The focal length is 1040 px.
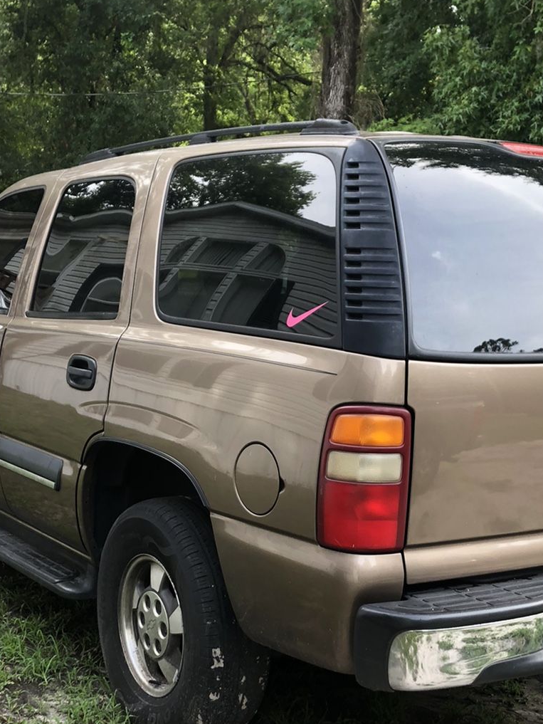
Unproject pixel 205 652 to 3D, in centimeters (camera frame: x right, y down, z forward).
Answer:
(-20, 88, 311)

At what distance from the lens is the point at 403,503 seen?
2.65 m

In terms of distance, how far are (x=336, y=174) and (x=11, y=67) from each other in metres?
30.2

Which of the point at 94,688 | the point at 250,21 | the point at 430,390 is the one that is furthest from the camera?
the point at 250,21

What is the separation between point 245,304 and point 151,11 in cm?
2826

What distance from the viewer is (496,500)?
9.17ft

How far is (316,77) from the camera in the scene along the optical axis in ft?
95.2

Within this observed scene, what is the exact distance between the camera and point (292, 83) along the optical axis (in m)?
34.2

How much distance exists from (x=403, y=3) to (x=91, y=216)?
20370 millimetres

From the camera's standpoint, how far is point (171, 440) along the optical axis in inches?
128

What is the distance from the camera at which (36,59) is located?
31.4 metres

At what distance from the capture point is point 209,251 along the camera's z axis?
340cm

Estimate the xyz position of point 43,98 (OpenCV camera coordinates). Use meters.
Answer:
(-6.75, -7.73, 31.74)

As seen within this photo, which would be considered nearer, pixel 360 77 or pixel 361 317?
pixel 361 317

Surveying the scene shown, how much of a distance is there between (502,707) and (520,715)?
7 cm

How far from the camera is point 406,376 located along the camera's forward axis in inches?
105

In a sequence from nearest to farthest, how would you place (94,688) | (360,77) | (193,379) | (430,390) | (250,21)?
(430,390)
(193,379)
(94,688)
(360,77)
(250,21)

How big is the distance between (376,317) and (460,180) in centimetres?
58

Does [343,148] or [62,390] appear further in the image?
[62,390]

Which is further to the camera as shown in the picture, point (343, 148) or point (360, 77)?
point (360, 77)

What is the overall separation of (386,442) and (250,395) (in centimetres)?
49

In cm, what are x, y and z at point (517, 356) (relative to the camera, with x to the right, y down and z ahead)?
(67, -1, 284)

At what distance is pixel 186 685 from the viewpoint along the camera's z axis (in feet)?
10.4
